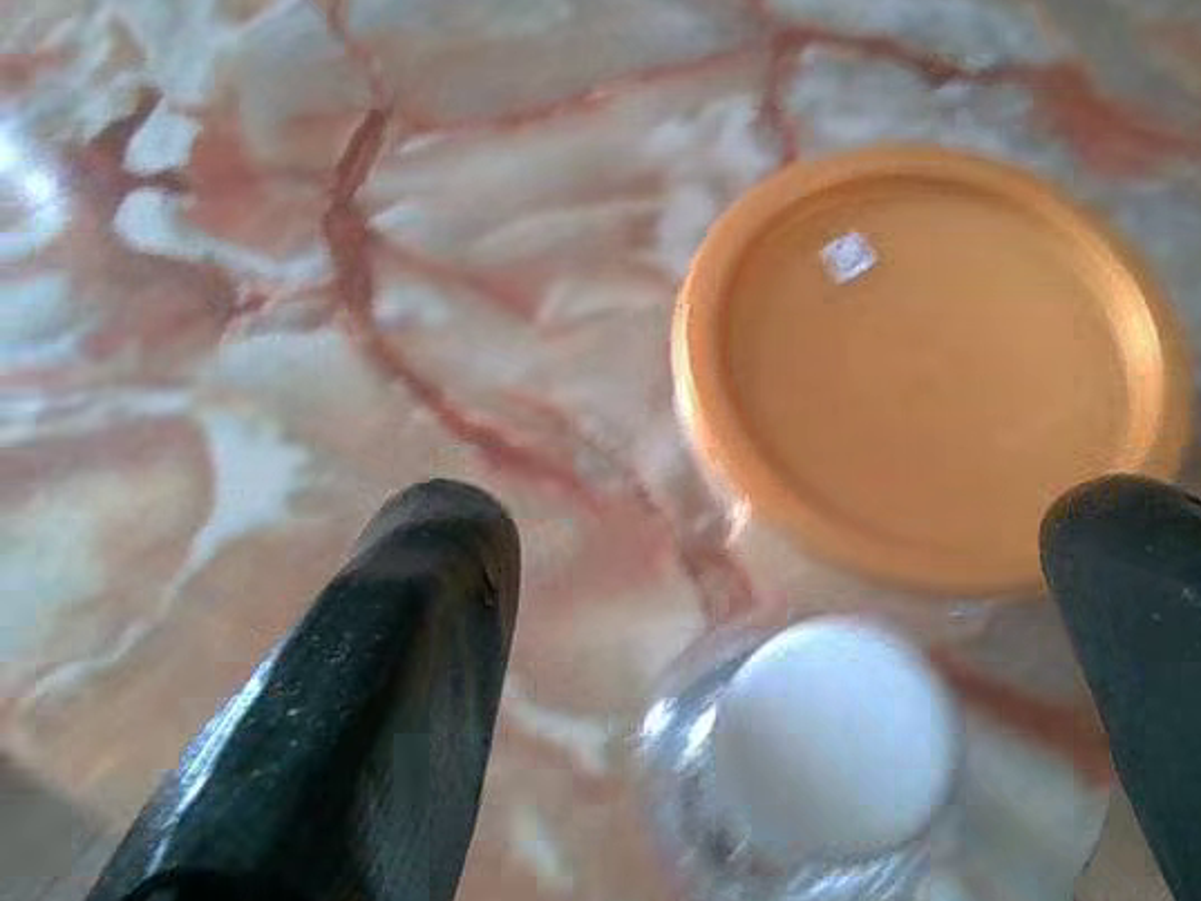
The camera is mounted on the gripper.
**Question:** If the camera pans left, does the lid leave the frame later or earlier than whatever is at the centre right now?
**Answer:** Earlier.

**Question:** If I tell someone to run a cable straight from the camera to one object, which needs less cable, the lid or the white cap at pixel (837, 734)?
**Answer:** The white cap.

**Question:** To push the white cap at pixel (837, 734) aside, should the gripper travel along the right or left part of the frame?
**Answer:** Right.

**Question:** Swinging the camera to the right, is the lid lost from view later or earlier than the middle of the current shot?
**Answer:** Later.

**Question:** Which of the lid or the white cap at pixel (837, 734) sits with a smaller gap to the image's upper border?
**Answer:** The lid.

